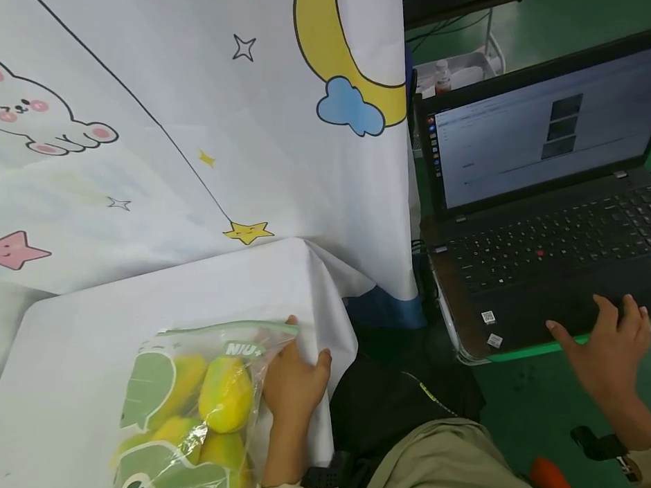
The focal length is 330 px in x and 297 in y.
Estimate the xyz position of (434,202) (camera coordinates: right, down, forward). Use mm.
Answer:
(186, -79, 540)

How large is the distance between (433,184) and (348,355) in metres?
0.35

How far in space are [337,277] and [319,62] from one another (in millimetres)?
448

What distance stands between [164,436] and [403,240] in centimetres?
41.3

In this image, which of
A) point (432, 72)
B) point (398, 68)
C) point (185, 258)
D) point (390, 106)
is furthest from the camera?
point (432, 72)

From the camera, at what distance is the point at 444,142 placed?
1.451 ft

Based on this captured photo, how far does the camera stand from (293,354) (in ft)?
1.59

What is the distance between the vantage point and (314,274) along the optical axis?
592 millimetres

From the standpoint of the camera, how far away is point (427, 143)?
1.452 feet

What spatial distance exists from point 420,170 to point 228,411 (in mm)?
462

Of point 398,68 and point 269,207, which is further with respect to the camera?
point 269,207

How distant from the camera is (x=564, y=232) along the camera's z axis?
48.4cm

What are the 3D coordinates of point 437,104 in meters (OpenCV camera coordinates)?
(0.143, -0.198, 0.400)

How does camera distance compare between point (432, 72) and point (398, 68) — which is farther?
point (432, 72)

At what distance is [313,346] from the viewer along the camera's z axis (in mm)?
497

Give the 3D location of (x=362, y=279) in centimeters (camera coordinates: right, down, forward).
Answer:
(8.3, 8.8, 72.1)

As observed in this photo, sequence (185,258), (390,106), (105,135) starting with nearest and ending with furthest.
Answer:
(390,106) < (105,135) < (185,258)

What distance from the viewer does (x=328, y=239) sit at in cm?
67.7

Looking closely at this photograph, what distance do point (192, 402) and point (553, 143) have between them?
0.64 metres

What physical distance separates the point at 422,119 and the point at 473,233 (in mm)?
237

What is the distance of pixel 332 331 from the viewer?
1.877ft

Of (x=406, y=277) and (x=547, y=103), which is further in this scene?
(x=406, y=277)

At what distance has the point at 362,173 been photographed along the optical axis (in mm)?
436
